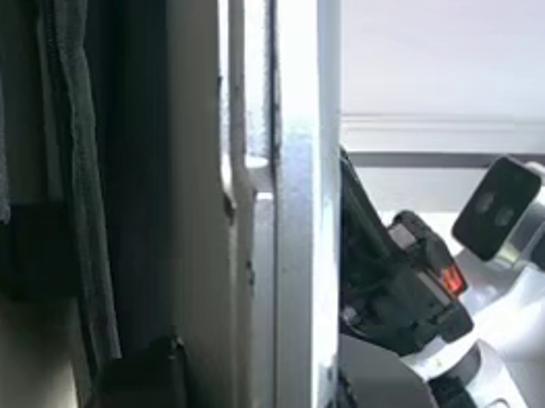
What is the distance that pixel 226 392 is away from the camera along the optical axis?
2.69 inches

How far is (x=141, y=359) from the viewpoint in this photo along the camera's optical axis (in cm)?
8.4

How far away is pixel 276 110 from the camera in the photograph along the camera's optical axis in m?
0.064

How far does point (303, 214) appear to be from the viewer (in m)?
0.064

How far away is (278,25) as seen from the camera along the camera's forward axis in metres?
0.064

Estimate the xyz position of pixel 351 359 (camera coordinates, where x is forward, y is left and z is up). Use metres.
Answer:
(0.079, -0.007, -0.015)

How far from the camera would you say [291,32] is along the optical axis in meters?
0.064

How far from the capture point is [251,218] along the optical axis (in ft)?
0.210

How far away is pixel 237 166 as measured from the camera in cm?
6.5

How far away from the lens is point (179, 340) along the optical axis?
88 millimetres

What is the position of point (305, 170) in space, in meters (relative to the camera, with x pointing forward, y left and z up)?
(0.064, -0.002, 0.002)
